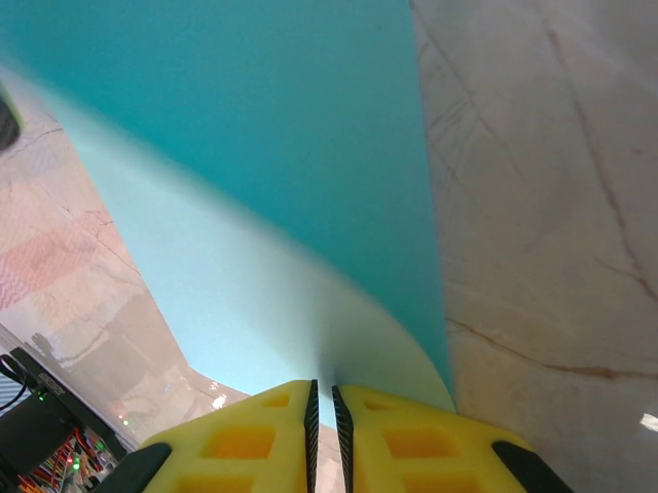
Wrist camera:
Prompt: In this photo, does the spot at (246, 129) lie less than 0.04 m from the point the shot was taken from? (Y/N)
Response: N

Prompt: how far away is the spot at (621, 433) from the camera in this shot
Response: approx. 0.055 m

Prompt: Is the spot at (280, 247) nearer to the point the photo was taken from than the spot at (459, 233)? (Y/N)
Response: N

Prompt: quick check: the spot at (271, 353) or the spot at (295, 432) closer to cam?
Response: the spot at (295, 432)

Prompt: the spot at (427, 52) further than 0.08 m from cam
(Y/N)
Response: N

